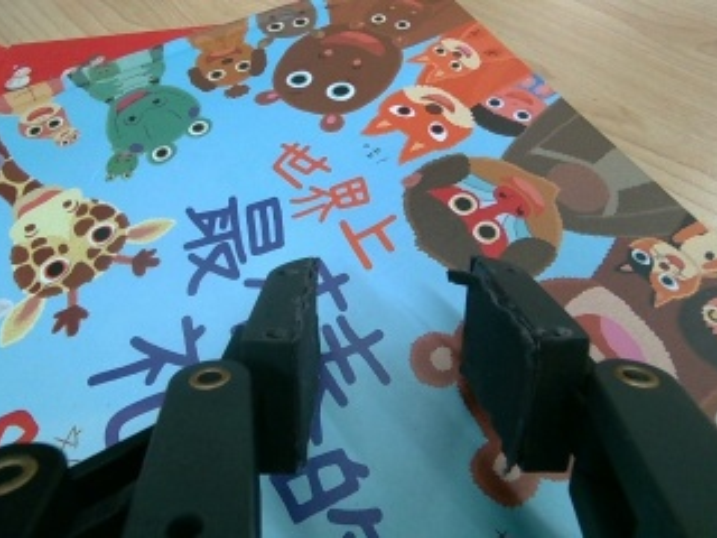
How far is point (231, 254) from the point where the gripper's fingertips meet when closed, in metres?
0.045

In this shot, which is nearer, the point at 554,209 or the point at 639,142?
the point at 554,209

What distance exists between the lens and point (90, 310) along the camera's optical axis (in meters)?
0.122

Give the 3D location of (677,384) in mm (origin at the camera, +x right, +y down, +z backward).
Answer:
(43, 16, -66)

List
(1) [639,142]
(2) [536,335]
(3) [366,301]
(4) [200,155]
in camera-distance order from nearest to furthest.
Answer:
(2) [536,335] < (3) [366,301] < (4) [200,155] < (1) [639,142]

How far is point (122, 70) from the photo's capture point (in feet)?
0.570

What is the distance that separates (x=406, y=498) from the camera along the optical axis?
0.313 ft

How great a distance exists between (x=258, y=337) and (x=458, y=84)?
0.402 ft

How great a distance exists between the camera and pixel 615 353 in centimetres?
10.9

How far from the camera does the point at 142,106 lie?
16.3cm

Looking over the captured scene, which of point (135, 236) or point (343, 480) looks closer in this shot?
point (343, 480)

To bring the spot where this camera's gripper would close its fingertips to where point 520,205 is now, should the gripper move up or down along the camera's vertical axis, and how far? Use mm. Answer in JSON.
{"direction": "up", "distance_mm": 24}

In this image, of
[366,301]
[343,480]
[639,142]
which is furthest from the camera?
[639,142]

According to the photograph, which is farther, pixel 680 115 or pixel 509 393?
pixel 680 115

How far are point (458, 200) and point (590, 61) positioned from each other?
4.34 inches

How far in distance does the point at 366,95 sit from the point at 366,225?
53 millimetres

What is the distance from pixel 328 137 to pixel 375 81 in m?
0.030

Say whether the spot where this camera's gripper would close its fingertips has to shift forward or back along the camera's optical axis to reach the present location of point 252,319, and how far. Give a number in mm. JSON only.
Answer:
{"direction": "back", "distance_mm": 36}

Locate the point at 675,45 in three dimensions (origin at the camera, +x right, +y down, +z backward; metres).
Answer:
(0.128, -0.090, -0.197)

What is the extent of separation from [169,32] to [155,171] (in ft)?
0.308

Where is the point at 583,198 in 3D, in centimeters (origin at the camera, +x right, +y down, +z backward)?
(6.1, -1.9, -13.2)

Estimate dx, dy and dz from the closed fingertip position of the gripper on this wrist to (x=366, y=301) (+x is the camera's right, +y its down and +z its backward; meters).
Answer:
(-0.006, 0.001, -0.006)

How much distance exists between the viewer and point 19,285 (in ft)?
0.416

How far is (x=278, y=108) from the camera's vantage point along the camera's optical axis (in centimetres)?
15.8

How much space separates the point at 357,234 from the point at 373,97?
2.16 inches

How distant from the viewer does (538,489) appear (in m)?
0.095

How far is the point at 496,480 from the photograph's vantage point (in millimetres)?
96
